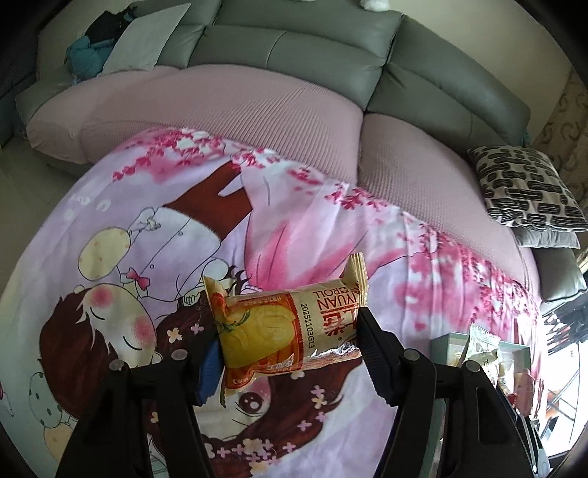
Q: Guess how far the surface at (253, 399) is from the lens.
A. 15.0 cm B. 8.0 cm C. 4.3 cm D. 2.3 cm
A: A.
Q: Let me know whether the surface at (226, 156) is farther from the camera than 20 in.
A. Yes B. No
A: B.
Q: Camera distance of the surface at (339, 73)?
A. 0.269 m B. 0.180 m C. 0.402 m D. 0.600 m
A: D.
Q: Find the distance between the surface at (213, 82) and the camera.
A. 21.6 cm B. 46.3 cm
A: B.
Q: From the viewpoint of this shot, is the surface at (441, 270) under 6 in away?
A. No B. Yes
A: A.
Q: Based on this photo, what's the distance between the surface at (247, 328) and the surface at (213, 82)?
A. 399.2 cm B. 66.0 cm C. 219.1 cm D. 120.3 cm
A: B.
